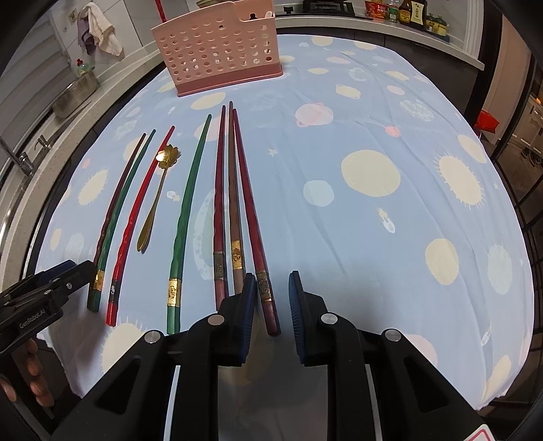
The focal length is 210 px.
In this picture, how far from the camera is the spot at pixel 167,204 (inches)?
Maybe 6.6 in.
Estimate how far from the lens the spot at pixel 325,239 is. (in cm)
Close to 13.4 cm.
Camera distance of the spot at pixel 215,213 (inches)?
It's 6.1 in away.
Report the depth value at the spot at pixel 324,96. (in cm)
21.7 cm, roughly.
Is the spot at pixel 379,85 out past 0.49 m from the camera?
No
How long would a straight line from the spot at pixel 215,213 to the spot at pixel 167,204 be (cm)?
Best guess: 5.2 cm.
